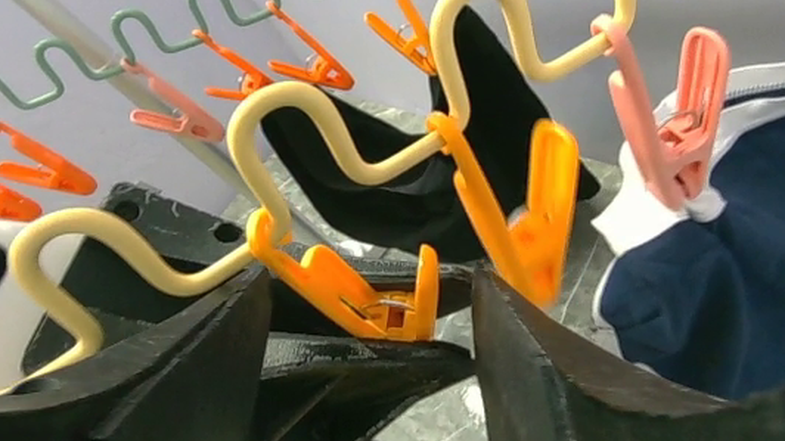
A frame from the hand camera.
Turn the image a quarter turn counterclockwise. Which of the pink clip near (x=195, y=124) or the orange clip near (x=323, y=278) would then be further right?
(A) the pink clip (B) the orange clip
B
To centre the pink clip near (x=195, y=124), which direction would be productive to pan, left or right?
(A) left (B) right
A
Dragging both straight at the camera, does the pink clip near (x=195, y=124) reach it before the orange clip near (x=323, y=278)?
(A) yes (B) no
B
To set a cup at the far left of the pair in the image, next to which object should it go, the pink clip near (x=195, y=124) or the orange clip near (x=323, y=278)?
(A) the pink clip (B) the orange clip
A
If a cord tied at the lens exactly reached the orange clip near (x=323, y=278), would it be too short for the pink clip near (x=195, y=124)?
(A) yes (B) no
A
